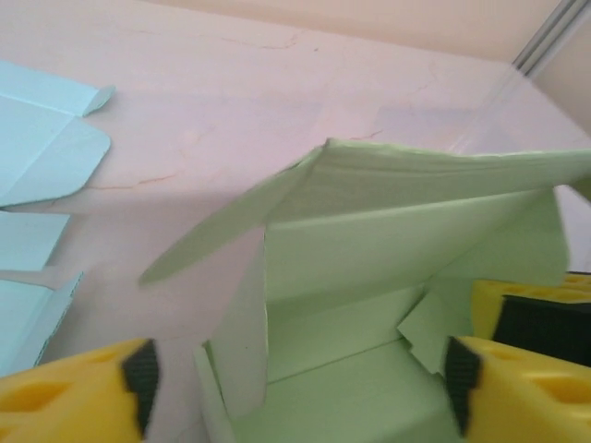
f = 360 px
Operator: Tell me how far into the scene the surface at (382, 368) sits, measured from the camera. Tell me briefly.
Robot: Close to 0.221 m.
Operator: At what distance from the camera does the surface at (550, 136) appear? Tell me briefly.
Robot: Close to 0.525 m.
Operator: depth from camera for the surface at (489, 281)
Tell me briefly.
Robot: Roughly 0.190 m from the viewpoint.
